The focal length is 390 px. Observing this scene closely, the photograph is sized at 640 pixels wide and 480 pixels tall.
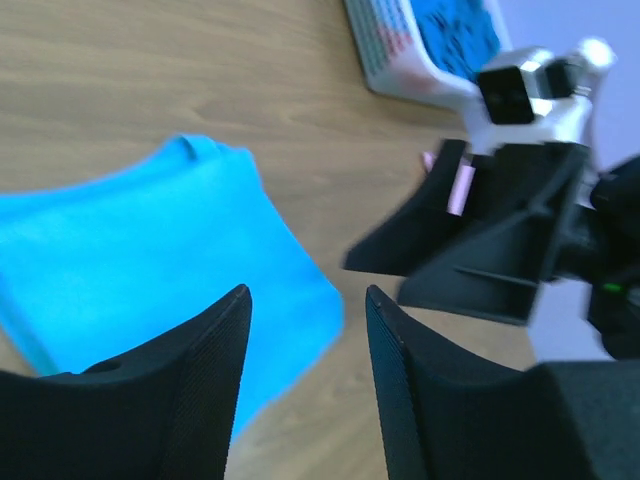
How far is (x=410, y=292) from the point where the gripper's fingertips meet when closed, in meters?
0.069

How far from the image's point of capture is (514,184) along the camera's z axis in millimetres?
236

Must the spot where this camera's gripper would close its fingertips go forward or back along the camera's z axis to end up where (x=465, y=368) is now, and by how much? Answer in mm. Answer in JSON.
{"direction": "back", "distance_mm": 78}

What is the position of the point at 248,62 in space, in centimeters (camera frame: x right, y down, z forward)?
(-7.4, -18.1, 38.7)

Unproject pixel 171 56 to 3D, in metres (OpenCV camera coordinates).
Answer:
(-0.128, -0.160, 0.329)

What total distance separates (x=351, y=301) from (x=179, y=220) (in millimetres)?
202

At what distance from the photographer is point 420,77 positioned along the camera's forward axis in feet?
1.542

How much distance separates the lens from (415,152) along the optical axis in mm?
570

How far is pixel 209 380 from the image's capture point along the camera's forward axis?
0.094 m

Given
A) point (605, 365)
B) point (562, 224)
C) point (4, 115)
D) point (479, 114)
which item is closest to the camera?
point (605, 365)

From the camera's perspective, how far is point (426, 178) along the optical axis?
0.904 ft

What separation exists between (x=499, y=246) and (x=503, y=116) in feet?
0.348

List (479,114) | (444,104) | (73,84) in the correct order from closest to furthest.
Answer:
(73,84)
(444,104)
(479,114)

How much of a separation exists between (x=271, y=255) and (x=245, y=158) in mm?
85

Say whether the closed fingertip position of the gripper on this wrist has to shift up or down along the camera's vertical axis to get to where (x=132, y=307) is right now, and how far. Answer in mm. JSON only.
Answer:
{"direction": "down", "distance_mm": 21}

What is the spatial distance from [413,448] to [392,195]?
453 mm

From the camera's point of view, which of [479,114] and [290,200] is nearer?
[290,200]

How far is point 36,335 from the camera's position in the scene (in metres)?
0.212

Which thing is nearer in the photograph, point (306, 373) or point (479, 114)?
point (306, 373)

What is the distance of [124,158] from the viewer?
28.4 centimetres

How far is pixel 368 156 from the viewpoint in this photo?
0.489 meters

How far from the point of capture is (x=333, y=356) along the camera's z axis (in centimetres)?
37.9

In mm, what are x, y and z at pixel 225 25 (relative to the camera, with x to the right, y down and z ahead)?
(-94, -213, 377)

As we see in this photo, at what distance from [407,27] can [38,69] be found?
1.168ft

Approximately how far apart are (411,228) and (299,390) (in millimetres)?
180

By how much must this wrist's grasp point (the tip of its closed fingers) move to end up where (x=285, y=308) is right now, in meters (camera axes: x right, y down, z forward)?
(-0.023, 0.031, 0.158)

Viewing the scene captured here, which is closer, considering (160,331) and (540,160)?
(540,160)
